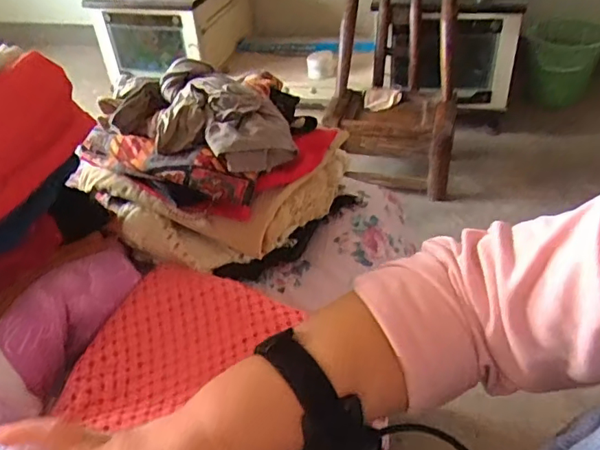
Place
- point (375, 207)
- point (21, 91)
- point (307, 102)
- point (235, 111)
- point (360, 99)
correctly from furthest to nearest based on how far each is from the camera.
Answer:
point (307, 102) → point (360, 99) → point (375, 207) → point (235, 111) → point (21, 91)

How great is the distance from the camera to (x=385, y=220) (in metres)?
0.680

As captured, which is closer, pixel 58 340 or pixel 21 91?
pixel 21 91

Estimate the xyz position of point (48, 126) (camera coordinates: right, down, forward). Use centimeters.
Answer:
(-21.2, -8.3, 45.3)

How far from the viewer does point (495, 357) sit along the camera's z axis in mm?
312

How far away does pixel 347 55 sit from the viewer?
1.481m

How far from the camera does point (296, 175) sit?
1.860 ft

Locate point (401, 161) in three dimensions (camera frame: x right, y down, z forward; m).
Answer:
(0.283, -0.178, 1.500)

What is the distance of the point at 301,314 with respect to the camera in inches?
19.84

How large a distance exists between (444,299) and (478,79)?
1664 mm

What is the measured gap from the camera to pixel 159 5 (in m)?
1.852

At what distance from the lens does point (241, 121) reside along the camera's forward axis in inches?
21.35

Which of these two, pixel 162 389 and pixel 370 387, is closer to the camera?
pixel 370 387

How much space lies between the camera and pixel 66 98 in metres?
0.455

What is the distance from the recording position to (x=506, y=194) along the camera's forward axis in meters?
1.367

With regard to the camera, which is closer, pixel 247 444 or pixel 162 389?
pixel 247 444

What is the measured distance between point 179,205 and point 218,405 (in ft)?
0.952

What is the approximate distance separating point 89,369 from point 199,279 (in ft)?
0.441

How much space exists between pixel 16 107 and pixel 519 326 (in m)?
0.394

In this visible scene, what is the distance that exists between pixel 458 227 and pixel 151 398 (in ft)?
3.414

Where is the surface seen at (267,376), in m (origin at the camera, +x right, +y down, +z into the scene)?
(-0.018, 0.084, 0.300)

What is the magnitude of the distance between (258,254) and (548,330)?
0.321 meters

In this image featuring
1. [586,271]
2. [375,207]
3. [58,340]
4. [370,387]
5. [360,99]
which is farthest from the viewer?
[360,99]
